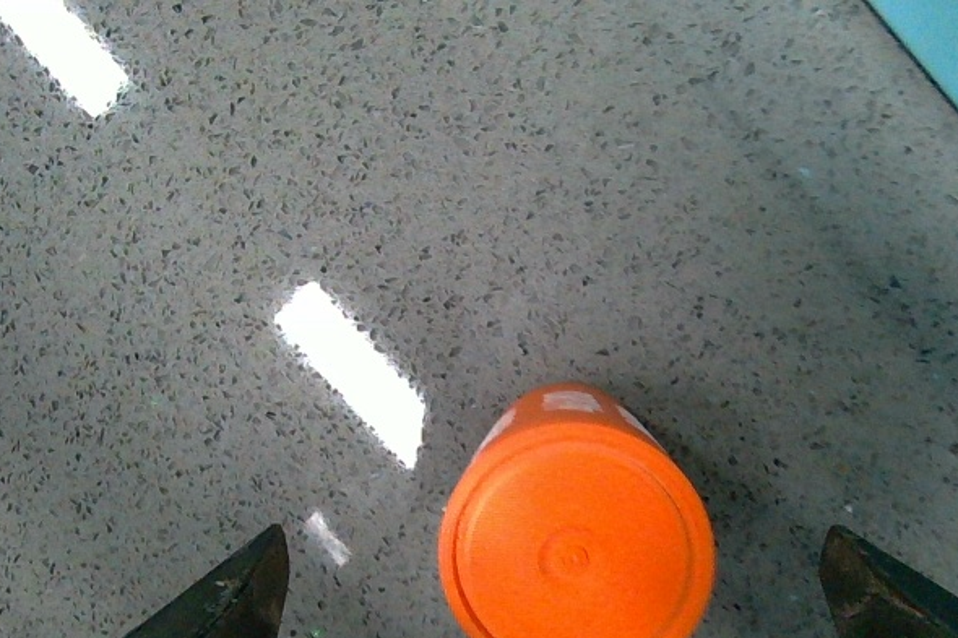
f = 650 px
Q1. Relative to the gripper's current aim, how far over and up or down is the orange cylinder?
A1. 0.6 cm to the right, then 0.5 cm down

